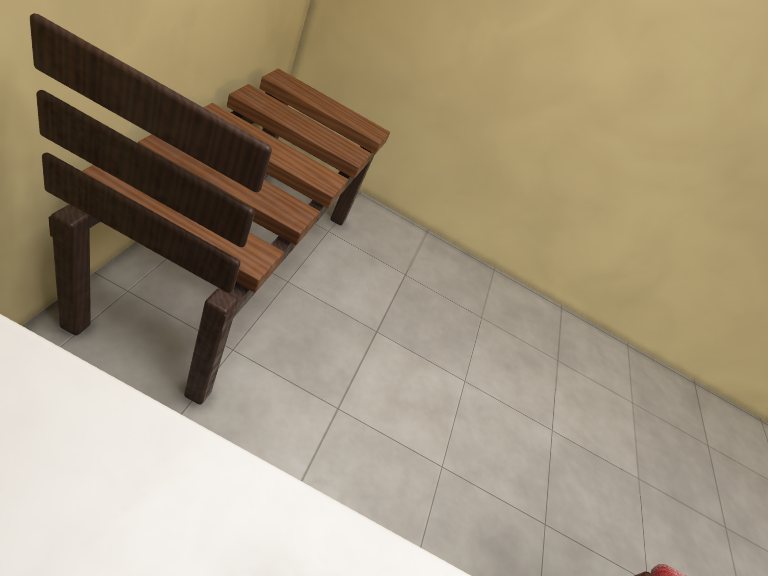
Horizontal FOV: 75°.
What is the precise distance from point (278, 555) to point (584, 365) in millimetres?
1968

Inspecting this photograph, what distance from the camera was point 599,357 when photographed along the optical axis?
2306 millimetres

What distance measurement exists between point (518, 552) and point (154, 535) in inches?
51.18

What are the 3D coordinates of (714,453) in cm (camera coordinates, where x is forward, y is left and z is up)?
(216.5, -143.2, -71.7)

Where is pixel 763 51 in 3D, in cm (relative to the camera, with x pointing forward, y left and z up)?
(165.1, -125.4, 78.2)

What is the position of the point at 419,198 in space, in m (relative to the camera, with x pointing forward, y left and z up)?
(2.375, -0.169, 0.426)

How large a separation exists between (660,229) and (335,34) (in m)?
1.579

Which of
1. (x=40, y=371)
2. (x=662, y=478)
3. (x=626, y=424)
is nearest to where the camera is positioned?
(x=40, y=371)

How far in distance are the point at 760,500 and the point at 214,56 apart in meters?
2.691

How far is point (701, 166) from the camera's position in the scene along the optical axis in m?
1.911

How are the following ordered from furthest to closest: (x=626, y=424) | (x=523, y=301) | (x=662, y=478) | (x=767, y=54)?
(x=523, y=301) → (x=626, y=424) → (x=662, y=478) → (x=767, y=54)

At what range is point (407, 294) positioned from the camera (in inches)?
81.92

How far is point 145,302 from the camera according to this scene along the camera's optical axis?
1.573 m

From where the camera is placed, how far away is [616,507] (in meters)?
1.756

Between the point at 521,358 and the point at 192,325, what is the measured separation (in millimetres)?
1298

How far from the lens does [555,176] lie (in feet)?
6.921

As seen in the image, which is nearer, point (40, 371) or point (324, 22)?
point (40, 371)

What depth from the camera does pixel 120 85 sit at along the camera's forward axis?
2.788 ft

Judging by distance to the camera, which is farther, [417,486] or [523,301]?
[523,301]

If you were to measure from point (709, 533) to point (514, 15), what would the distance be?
203.2 cm

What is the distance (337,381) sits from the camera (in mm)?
1655

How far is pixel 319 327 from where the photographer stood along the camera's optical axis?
177.9cm

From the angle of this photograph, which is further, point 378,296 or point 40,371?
point 378,296
